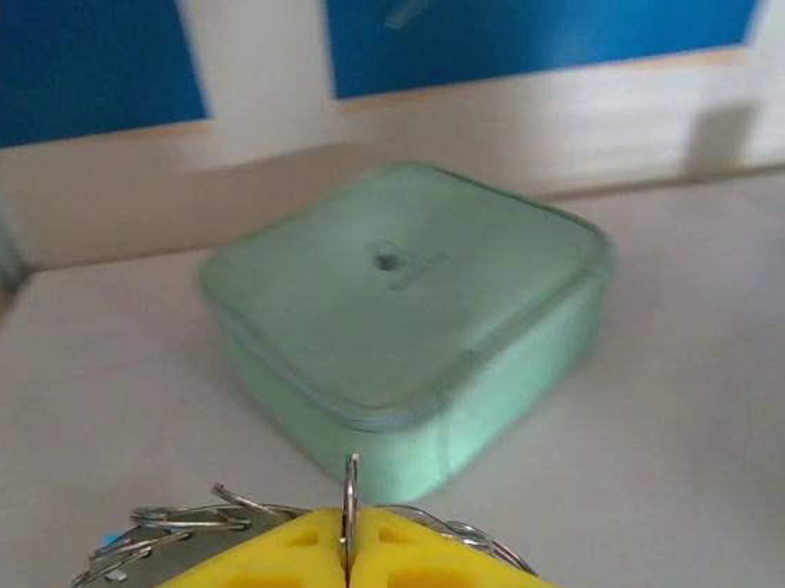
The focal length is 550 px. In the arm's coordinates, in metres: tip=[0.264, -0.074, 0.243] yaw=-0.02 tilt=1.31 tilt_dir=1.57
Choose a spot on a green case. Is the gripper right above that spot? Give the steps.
Green case: at (411, 307)
Where the gripper would land: below the image
Offset right in the image ≈ 0.030 m
Offset up in the image ≈ 0.239 m
Image right, in the arm's axes = (cos(yaw), sin(yaw)) = (cos(-0.02), sin(-0.02)) = (1.000, -0.020)
Image up, in the arm's axes = (-sin(yaw), cos(yaw)) = (0.020, 1.000)
Move = offset right × image right + offset up × image up = 0.030 × (1.000, -0.020) + 0.239 × (0.020, 1.000) = (0.035, 0.238) m
Goal = tip + move = (0.264, -0.074) + (0.035, 0.238) = (0.299, 0.164) m
Distance to move = √(0.035² + 0.238²) = 0.241 m
Lined up (within 0.02 m)? 0.241 ≥ 0.02, so no
